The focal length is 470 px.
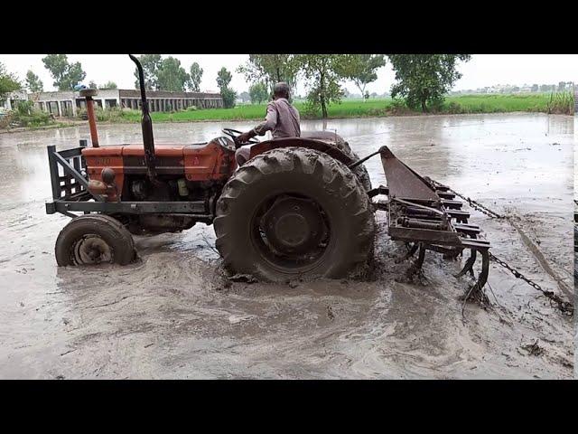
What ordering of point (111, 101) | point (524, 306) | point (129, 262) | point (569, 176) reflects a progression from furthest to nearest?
point (111, 101)
point (569, 176)
point (129, 262)
point (524, 306)

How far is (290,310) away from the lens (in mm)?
3709

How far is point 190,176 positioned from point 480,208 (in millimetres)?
4083

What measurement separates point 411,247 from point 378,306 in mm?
1239

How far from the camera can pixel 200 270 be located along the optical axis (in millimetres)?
4625

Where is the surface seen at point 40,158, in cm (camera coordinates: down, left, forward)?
(-180, 769, 1452)

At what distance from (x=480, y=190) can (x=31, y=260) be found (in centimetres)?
670

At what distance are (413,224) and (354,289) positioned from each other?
0.74 metres

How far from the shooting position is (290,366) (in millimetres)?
2949

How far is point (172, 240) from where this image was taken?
5.71 m

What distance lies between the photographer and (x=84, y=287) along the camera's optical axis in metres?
4.31

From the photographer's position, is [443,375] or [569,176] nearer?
[443,375]

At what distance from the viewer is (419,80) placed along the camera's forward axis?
30.6m

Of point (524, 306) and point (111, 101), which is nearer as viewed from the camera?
point (524, 306)

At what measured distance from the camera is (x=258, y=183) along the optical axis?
156 inches

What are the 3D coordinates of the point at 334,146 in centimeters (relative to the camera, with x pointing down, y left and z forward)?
(-66, -42, 436)

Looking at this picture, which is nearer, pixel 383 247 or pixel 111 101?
pixel 383 247

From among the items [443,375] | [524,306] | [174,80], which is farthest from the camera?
[174,80]

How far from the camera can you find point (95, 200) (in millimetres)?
5051

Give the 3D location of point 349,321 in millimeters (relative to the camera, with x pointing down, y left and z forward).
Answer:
(779, -448, 3510)

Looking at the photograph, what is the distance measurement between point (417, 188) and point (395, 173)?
244 mm

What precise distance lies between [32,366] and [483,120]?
24.7 meters

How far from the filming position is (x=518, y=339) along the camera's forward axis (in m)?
3.17
